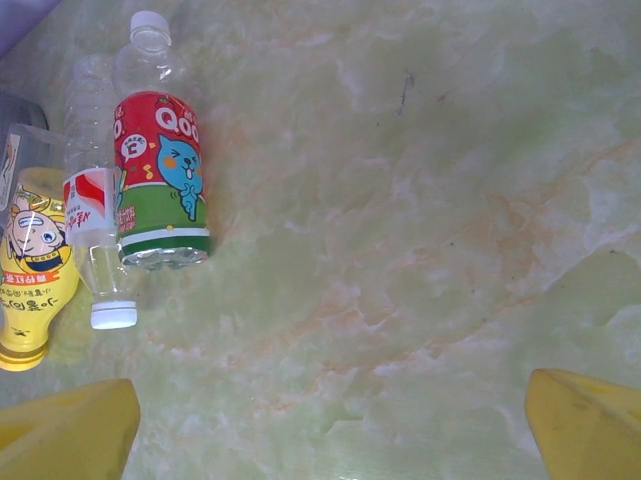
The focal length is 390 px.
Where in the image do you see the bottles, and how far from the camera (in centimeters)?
[160, 180], 26.3 centimeters

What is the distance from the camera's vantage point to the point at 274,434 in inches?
9.83

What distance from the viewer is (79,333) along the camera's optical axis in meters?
0.388

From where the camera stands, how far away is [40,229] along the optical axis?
326 millimetres

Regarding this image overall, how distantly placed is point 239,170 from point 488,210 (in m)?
0.179

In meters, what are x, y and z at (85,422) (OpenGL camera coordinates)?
(-0.047, -0.036, -0.075)

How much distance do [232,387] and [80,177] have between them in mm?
196

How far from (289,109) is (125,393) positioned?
0.225 meters

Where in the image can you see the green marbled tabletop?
[421, 250]

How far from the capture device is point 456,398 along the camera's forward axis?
0.194 meters

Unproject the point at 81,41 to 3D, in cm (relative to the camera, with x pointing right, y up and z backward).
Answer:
(-28.7, 23.7, -45.8)

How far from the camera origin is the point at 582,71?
0.592ft

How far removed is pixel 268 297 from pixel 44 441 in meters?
0.200

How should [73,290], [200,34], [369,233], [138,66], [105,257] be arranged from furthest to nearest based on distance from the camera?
[73,290] > [200,34] > [138,66] > [105,257] > [369,233]

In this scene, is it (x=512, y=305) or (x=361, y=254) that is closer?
(x=512, y=305)

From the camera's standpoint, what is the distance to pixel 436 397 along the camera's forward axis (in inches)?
7.85

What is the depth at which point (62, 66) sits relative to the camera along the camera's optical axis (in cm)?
47.9

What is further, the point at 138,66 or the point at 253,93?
the point at 138,66

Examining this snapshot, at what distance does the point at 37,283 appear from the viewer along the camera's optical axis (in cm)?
34.6
